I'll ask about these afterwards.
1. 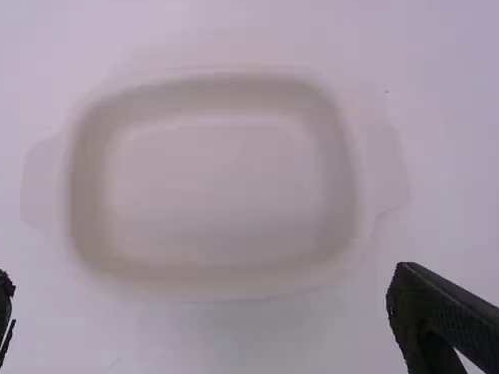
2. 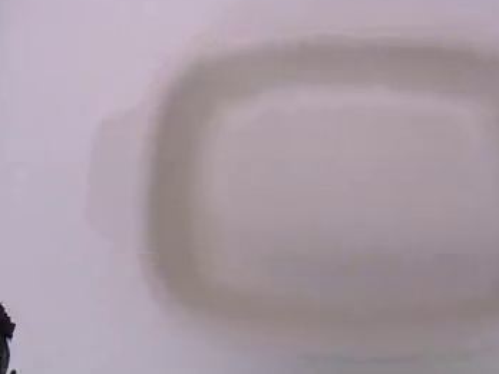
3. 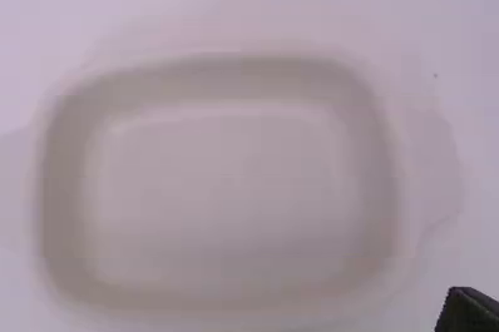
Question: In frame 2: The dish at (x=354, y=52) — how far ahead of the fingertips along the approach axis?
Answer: 19.5 cm.

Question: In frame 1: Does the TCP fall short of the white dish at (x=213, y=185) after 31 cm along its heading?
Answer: Nope.

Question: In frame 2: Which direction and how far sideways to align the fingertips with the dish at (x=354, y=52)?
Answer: 3.7 cm to the right.

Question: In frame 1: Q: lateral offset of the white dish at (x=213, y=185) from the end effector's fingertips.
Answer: 0.9 cm to the right.

